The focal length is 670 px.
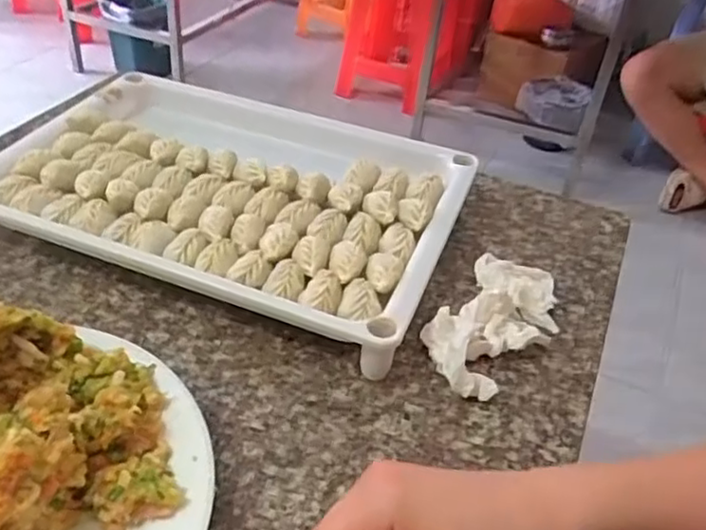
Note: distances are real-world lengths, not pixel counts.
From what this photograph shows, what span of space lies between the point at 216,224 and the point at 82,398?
6.78 inches

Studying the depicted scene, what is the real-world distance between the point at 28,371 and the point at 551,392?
338 mm

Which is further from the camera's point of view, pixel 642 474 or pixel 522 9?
pixel 522 9

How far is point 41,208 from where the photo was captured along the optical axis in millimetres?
506

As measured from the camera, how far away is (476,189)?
651mm

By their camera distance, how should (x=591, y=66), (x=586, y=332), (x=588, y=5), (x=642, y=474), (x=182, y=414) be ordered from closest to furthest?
(x=642, y=474) → (x=182, y=414) → (x=586, y=332) → (x=591, y=66) → (x=588, y=5)

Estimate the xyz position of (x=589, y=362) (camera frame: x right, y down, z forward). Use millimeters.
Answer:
(170, 70, 494)

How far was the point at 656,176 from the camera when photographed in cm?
217.7

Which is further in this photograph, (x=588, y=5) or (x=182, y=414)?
(x=588, y=5)

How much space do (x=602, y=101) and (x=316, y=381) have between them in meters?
1.994

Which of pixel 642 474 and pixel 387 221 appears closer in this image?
pixel 642 474

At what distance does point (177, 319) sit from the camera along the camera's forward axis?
487 mm

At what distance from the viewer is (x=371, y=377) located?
45.6 centimetres

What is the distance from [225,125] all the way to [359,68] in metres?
1.681

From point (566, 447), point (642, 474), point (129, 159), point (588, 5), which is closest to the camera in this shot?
point (642, 474)

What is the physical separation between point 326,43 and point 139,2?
0.774 meters

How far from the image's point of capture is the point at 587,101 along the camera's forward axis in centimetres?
215.2

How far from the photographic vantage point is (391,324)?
441mm

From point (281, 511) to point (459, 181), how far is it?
331 mm

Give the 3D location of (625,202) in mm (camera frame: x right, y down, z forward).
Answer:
(815, -186, 2068)

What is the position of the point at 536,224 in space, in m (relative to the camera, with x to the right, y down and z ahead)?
(0.166, -0.037, 0.621)

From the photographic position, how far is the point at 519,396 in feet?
1.519

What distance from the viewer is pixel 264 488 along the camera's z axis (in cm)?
39.0
